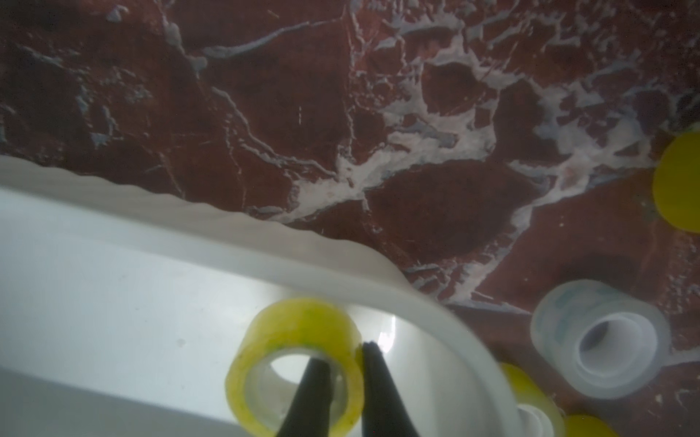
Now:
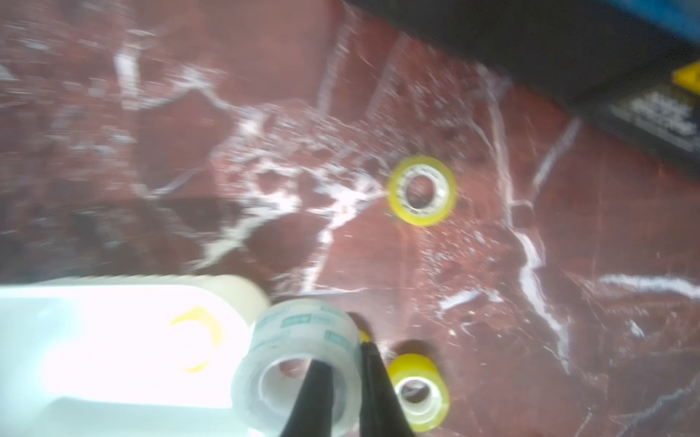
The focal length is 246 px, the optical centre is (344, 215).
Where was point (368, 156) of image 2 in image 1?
[653, 86]
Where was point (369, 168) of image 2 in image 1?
[645, 110]
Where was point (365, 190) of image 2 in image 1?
[622, 151]
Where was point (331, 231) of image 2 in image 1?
[538, 210]
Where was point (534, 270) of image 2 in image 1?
out of view
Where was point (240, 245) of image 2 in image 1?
[361, 197]
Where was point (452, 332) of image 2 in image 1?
[658, 398]
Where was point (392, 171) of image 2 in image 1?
[681, 129]
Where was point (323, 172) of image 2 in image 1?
[562, 98]
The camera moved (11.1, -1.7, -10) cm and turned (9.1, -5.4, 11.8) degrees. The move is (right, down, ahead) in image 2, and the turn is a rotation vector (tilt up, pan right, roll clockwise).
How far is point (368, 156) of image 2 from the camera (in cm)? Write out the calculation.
Same point in image 1: (653, 86)
Lens distortion: small, but non-square pixels can throw off triangulation
Estimated depth ≈ 20.2 cm
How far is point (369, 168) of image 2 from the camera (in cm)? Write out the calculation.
Same point in image 1: (645, 110)
Lens distortion: small
Without the rotation = (645, 110) rotated by (-9.1, 5.4, -11.8) degrees = (656, 81)
Parallax in x = 656 - 369 = 287 px
Pixels from centre = 656 - 344 = 312 px
Depth = (focal length · move right - pixels from centre · move ahead) / parallax = (246 · 11.1 - 312 · (-10)) / 287 = (2730.6 - (-3120)) / 287 = 5850.6 / 287 = 20.4 cm
